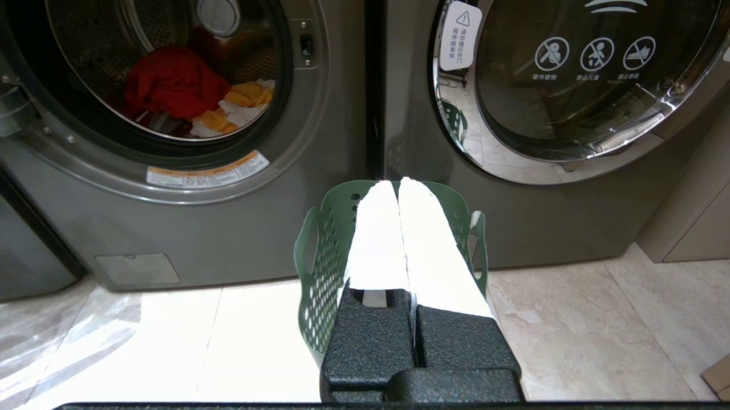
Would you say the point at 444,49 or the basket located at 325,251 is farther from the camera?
The basket located at 325,251.
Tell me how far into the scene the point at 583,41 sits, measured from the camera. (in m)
0.580 m.
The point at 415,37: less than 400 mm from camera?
No.
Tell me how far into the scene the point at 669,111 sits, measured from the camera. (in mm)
667 mm.
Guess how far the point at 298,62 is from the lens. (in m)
0.629 m.
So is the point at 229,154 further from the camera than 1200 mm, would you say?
No.
